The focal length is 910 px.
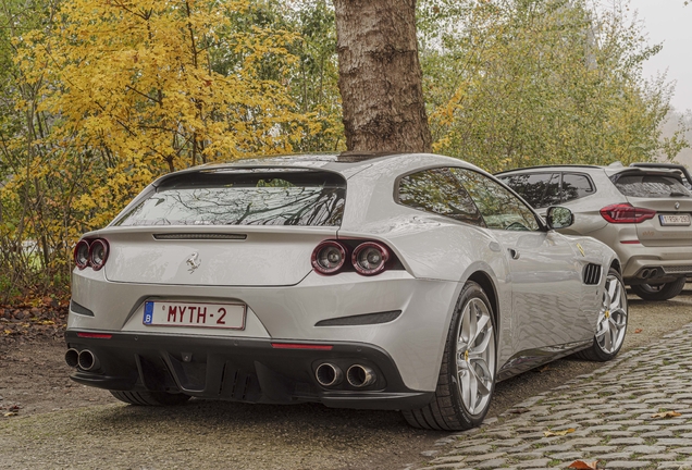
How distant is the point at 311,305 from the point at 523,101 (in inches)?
665

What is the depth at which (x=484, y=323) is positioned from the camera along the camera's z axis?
5109 millimetres

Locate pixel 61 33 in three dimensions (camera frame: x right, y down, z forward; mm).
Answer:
(-3081, -2186, 9891)

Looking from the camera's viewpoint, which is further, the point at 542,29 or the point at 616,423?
the point at 542,29

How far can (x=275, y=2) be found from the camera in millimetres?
15055

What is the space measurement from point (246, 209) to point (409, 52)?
4613mm

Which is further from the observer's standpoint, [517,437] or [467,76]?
[467,76]

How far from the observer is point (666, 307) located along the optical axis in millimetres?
11453

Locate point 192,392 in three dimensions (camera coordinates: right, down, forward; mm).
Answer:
(-762, 779, 4523)

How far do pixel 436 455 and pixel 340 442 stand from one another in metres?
0.54

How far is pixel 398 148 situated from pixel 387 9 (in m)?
1.32

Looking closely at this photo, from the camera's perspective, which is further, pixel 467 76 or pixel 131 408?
pixel 467 76

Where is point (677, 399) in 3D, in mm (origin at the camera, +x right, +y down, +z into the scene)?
(1921, 956, 5297)

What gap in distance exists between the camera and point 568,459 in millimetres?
4035

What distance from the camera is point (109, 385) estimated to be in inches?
187

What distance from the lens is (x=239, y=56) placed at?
12.2 metres

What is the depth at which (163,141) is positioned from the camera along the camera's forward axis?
10.1 metres

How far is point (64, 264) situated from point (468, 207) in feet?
24.1

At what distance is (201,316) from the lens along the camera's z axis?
173 inches

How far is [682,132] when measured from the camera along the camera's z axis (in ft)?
112

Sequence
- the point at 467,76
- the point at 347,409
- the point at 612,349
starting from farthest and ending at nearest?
the point at 467,76 > the point at 612,349 > the point at 347,409

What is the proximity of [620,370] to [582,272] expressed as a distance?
2.53 feet

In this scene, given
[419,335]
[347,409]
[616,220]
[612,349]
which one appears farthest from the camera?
[616,220]
